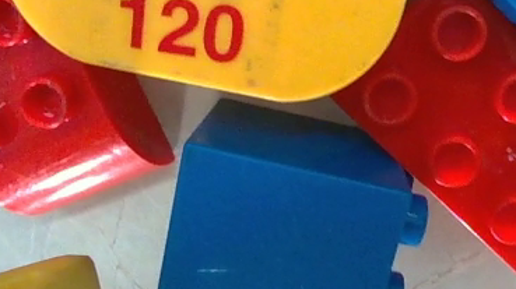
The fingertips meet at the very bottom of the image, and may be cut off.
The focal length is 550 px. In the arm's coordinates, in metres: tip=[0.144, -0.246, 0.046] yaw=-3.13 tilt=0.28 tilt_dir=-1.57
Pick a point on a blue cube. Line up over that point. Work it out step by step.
Blue cube: pixel (280, 224)
Where the gripper would land: (311, 283)
Error right in the picture ~ -0.005 m
Error up in the picture ~ 0.011 m
Picture right, in the arm's axes = (cos(yaw), sin(yaw)) = (cos(-3.13), sin(-3.13)) = (-1.000, -0.012)
Picture up, in the arm's axes = (-sin(yaw), cos(yaw)) = (0.012, -1.000)
Move = error right * picture right + error up * picture up = -0.005 * (-1.000, -0.012) + 0.011 * (0.012, -1.000) = (0.005, -0.011) m
New position = tip + move = (0.144, -0.246) + (0.005, -0.011) = (0.149, -0.257) m
Length of the move = sqrt(0.005**2 + (-0.011)**2) = 0.012 m
Lined up to begin with (within 0.02 m)? 0.012 < 0.02, so yes
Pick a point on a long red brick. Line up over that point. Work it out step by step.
Long red brick: pixel (504, 147)
Where the gripper would land: (311, 283)
Error right in the picture ~ 0.034 m
Error up in the picture ~ 0.022 m
Picture right, in the arm's axes = (cos(yaw), sin(yaw)) = (cos(-3.13), sin(-3.13)) = (-1.000, -0.012)
Picture up, in the arm's axes = (-sin(yaw), cos(yaw)) = (0.012, -1.000)
Move = error right * picture right + error up * picture up = 0.034 * (-1.000, -0.012) + 0.022 * (0.012, -1.000) = (-0.034, -0.022) m
New position = tip + move = (0.144, -0.246) + (-0.034, -0.022) = (0.110, -0.268) m
Length of the move = sqrt((-0.034)**2 + (-0.022)**2) = 0.040 m
Lined up to begin with (within 0.02 m)? 0.040 >= 0.02, so no
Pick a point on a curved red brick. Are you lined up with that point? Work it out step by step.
Curved red brick: pixel (9, 78)
Where the gripper would land: (311, 283)
Error right in the picture ~ -0.054 m
Error up in the picture ~ 0.035 m
Picture right, in the arm's axes = (cos(yaw), sin(yaw)) = (cos(-3.13), sin(-3.13)) = (-1.000, -0.012)
Picture up, in the arm's axes = (-sin(yaw), cos(yaw)) = (0.012, -1.000)
Move = error right * picture right + error up * picture up = -0.054 * (-1.000, -0.012) + 0.035 * (0.012, -1.000) = (0.054, -0.034) m
New position = tip + move = (0.144, -0.246) + (0.054, -0.034) = (0.198, -0.280) m
Length of the move = sqrt(0.054**2 + (-0.034)**2) = 0.064 m
Lined up (within 0.02 m)? 0.064 >= 0.02, so no
